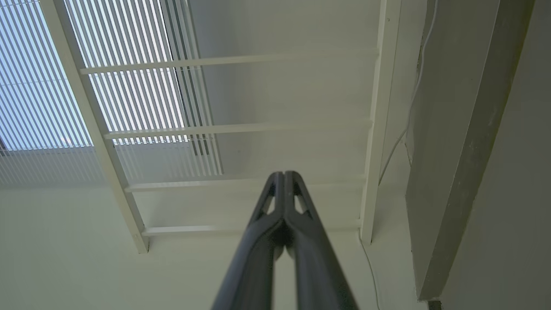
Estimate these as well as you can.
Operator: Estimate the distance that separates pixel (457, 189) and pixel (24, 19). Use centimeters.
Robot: about 143.7 centimeters
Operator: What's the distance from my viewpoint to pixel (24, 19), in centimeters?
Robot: about 86.4 centimeters
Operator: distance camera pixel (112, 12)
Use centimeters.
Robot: about 75.5 centimeters
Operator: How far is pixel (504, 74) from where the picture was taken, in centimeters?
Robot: about 53.9 centimeters
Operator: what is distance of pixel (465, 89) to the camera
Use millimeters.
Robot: about 604 millimeters
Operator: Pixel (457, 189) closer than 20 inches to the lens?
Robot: no
